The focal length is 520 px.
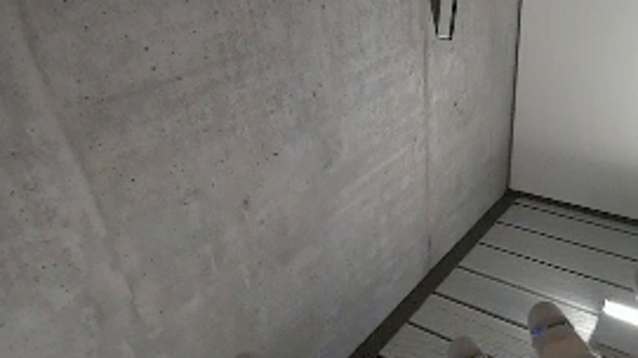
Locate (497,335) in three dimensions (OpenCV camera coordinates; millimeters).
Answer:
(656, 524, 1787)

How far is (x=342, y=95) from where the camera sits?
1.56 metres

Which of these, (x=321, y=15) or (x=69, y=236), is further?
(x=321, y=15)

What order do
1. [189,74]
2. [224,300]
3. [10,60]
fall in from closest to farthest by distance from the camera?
[10,60] → [189,74] → [224,300]

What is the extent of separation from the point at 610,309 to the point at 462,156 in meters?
0.83

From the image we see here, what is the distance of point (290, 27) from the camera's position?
1368 mm

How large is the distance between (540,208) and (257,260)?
63.90 inches

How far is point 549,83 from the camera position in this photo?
2.33m

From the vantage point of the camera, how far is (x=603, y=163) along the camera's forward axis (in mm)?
2252

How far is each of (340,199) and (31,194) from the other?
2.840 ft

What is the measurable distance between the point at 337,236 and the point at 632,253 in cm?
132.2

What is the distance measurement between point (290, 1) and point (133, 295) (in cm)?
73.4

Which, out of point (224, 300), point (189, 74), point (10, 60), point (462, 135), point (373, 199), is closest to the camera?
point (10, 60)

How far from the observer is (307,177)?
1505mm

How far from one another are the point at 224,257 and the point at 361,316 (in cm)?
69.4

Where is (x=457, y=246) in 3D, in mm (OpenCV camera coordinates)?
(638, 282, 2301)

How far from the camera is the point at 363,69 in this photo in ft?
5.29

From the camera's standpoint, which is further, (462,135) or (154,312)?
(462,135)

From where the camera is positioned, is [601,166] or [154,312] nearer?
[154,312]

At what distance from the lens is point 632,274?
6.344 feet

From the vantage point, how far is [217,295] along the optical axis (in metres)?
1.33

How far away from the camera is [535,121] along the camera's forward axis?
2.43 meters

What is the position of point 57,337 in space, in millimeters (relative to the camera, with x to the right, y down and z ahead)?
(-499, 288, 1045)
